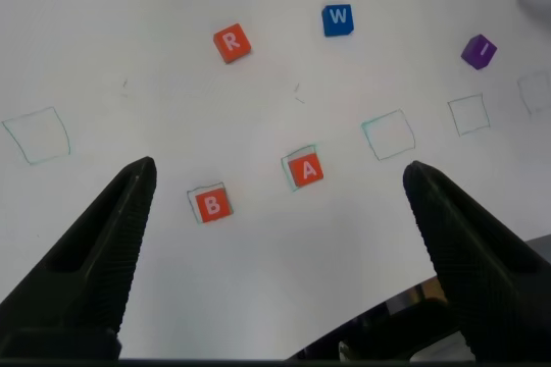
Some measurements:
The purple block is approximately 1.4 inches in width.
